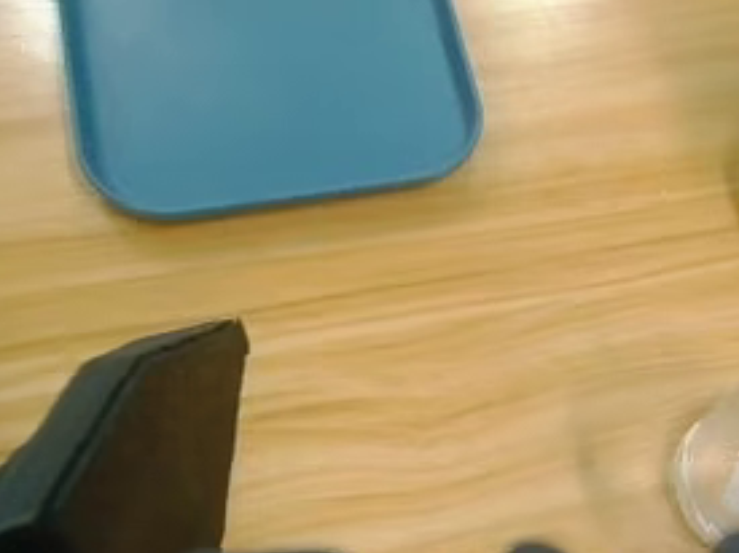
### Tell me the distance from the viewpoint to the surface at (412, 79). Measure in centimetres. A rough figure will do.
Close to 39 cm.

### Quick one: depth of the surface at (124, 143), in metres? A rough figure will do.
Roughly 0.37 m.

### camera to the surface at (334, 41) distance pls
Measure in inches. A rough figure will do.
Roughly 16 in.

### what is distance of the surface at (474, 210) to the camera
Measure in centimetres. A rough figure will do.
That's 36 cm.

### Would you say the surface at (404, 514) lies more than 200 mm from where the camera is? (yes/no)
yes

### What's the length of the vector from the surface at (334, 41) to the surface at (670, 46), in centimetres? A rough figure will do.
My estimate is 17 cm.

